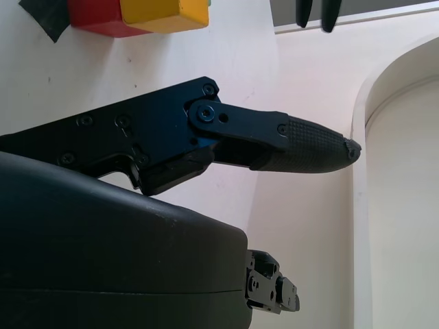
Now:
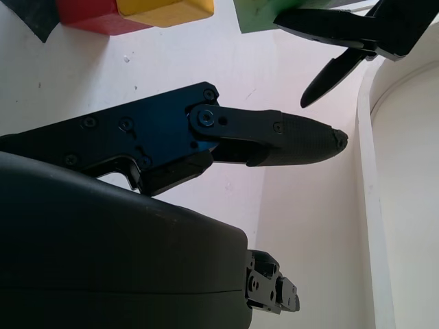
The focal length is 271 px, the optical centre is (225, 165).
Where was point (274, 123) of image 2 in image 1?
on the gripper
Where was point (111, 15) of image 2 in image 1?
[116, 22]
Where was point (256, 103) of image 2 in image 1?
[254, 106]
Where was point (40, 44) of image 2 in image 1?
[52, 43]
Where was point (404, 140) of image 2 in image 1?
[396, 150]
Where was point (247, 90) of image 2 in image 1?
[246, 93]
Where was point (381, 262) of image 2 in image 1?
[362, 266]
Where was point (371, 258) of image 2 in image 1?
[353, 261]
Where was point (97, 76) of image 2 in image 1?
[101, 74]
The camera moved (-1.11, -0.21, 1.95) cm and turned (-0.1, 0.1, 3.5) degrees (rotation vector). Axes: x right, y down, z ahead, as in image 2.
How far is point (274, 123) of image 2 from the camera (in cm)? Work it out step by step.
Match in image 1: it moves with the camera, so can't triangulate
Depth by eye ≈ 9.6 cm
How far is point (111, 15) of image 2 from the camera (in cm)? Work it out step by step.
Match in image 1: (116, 22)
Lens distortion: small
With the camera's turn undone = (116, 22) rotated by (0.1, -0.1, -3.5) degrees = (107, 28)
Disparity in y = 28 - 15 = 13 px
Pixels from centre = 28 - 165 = -137 px
Depth = (focal length × move down - pixels from centre × move ahead) / disparity = (271 × (-0.21) - (-137) × 1.95) / 13 = (-56.91 - (-267.15)) / 13 = 210.24 / 13 = 16.2 cm
